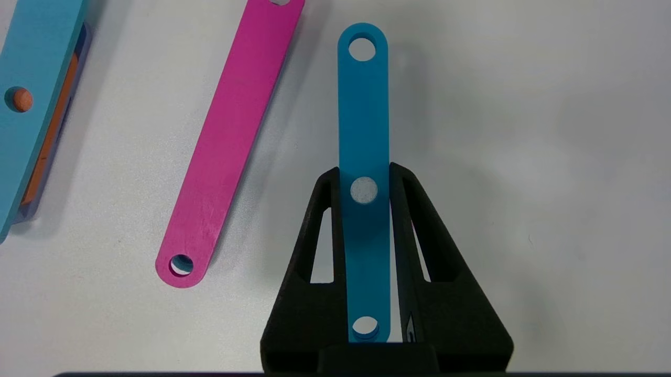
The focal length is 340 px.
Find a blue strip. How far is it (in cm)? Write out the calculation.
Position in the image: (364, 131)
Endpoints: (340, 182), (388, 182)
Apparent size = 388 - 340 = 48 px
Real size ≈ 1.8 cm
Distance from the camera = focal length * real size / apparent size = 340 * 1.8 / 48 = 12.8 cm
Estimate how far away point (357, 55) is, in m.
0.14
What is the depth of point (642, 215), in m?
0.17
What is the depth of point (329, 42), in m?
0.14
